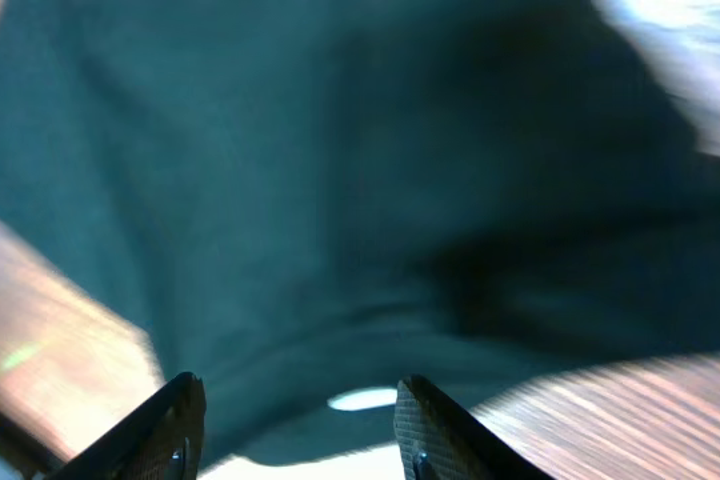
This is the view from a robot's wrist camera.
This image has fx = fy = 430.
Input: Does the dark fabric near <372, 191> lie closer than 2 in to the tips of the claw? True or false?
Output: false
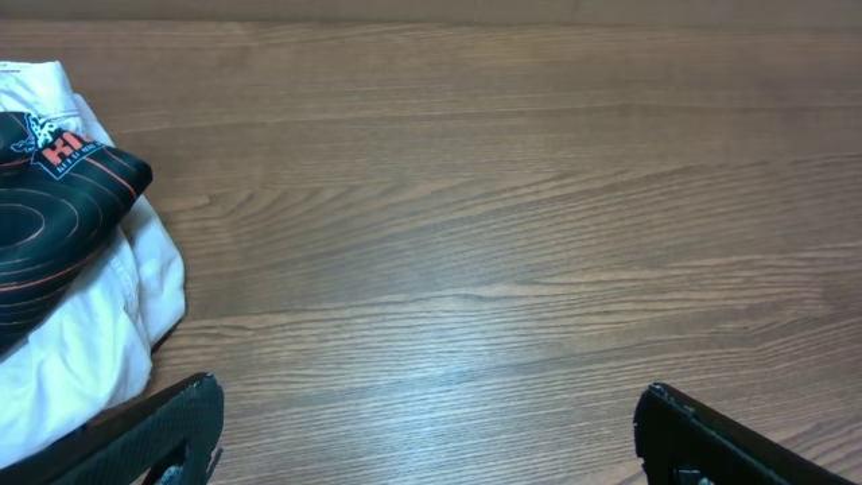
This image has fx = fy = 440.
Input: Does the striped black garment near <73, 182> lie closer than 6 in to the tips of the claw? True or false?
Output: false
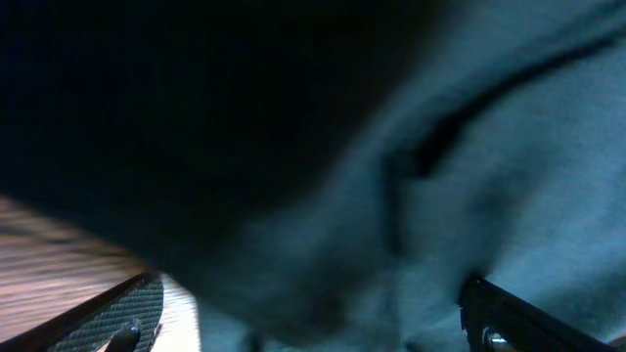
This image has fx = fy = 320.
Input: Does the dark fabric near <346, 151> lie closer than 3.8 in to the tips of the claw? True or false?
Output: true
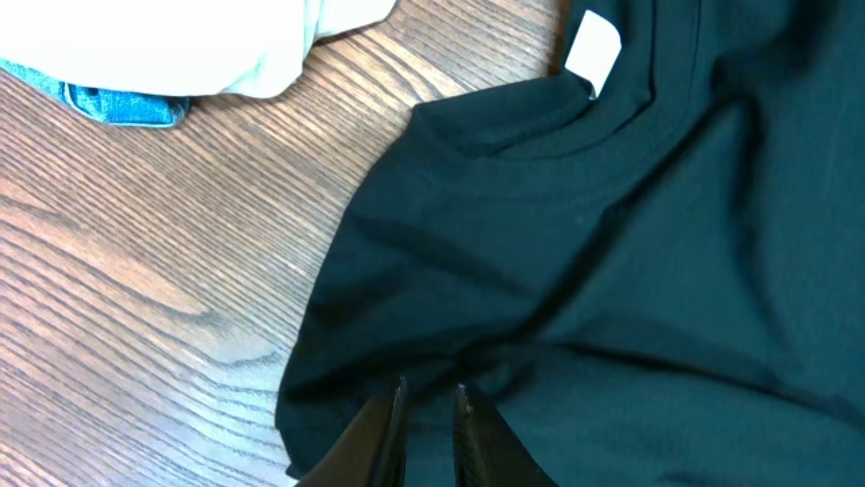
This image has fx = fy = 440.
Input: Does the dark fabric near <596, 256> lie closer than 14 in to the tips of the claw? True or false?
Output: true
